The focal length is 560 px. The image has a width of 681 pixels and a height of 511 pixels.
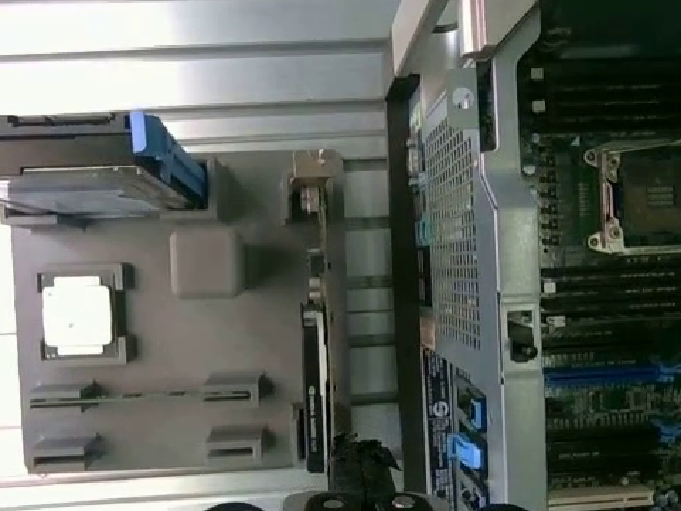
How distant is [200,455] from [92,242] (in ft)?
0.511

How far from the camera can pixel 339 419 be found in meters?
0.348

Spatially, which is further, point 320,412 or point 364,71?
point 364,71

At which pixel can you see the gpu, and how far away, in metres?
(315, 356), 0.293 metres

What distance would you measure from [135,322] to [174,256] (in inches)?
6.08

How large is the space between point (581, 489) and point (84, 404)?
0.325 metres

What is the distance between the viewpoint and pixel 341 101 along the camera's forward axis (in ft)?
1.246

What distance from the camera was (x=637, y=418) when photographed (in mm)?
366

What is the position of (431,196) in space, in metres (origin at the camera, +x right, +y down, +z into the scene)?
(0.051, -0.033, 0.320)

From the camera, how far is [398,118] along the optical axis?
36.3 centimetres

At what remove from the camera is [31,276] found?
349 mm

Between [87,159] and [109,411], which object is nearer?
[87,159]

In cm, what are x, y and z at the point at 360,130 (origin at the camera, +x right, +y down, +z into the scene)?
(1.3, -8.3, 38.0)

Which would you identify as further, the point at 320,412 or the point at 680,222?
the point at 680,222

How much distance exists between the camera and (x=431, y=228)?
12.72 inches

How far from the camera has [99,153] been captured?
217 mm

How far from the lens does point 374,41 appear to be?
38.2 cm

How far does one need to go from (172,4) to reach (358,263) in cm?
21.2
